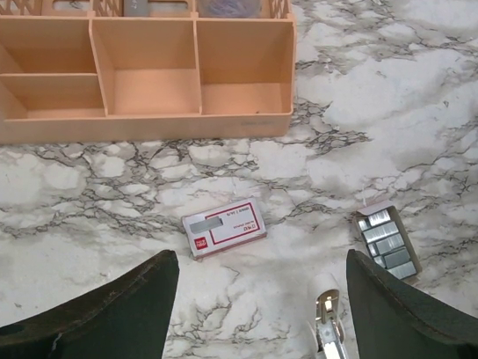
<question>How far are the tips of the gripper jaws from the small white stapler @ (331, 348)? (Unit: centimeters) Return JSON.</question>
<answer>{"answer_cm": 19.3}</answer>
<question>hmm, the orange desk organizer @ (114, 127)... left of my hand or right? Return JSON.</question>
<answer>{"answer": "left"}</answer>
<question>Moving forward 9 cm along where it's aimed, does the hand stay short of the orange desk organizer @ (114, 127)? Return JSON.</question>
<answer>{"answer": true}</answer>
